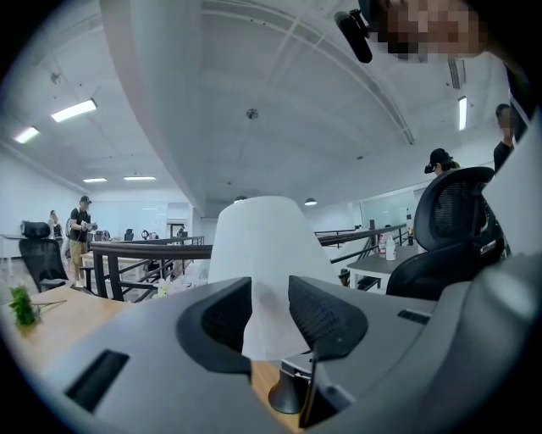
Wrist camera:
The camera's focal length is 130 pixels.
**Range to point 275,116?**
Close to 2539 mm.

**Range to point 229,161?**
Close to 4026 mm.

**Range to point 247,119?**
Close to 2536 mm.

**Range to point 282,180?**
Close to 5634 mm.

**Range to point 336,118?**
Close to 2514 mm.

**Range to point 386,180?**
Close to 3847 mm.

